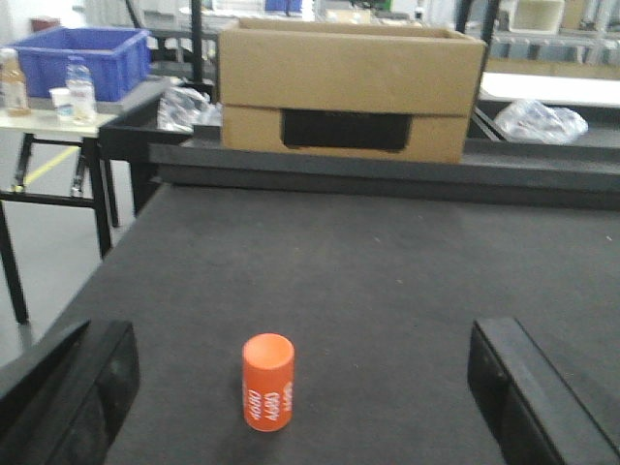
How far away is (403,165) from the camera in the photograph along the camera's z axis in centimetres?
88.0

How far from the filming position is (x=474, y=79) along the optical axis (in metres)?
0.842

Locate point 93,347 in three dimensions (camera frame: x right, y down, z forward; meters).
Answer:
(-0.042, 0.027, 0.098)

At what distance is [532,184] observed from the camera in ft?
2.926

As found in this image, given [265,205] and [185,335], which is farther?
[265,205]

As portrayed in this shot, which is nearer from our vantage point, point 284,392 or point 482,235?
point 284,392

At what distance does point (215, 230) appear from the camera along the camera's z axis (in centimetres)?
77.7

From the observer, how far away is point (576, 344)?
1.903 feet

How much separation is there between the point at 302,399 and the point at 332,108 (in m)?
0.536

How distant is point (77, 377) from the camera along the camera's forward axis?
0.090 meters

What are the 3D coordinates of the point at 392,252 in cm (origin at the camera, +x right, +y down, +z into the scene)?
(14.4, 6.2, 74.2)

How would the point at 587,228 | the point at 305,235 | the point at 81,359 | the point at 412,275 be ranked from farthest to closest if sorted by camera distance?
the point at 587,228
the point at 305,235
the point at 412,275
the point at 81,359

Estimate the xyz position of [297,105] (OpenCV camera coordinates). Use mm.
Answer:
(-4, -193, 856)

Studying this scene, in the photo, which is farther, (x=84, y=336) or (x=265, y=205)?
(x=265, y=205)

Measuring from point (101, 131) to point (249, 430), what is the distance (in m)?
1.039

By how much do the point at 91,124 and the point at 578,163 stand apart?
1240mm

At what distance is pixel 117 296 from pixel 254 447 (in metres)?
0.291

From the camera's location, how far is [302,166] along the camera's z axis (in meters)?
0.886

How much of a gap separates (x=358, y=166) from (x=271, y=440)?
0.550 metres

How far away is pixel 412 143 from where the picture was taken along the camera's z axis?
90.4 centimetres

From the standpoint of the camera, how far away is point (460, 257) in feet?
2.429

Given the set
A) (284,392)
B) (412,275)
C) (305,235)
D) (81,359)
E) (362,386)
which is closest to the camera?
(81,359)

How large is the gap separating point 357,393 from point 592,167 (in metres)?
0.914
